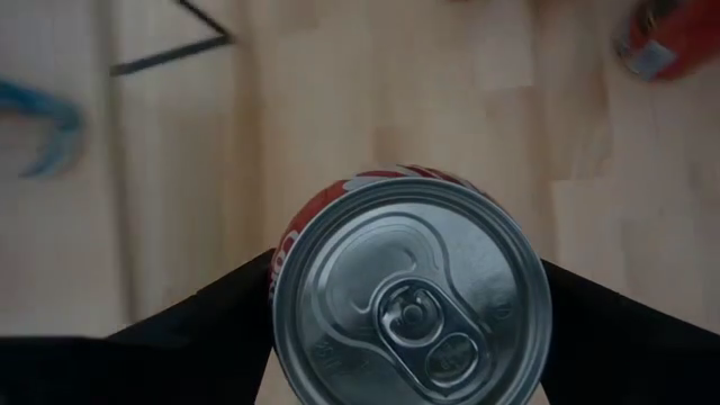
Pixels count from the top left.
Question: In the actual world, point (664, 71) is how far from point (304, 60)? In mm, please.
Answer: 288 millimeters.

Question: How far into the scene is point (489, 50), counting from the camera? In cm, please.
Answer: 30.2 centimeters.

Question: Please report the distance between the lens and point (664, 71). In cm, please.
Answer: 25.9 centimeters.

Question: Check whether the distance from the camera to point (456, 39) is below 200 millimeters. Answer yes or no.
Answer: No.

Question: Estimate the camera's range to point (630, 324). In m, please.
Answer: 0.063 meters.

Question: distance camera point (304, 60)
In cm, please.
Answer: 34.4 centimeters.

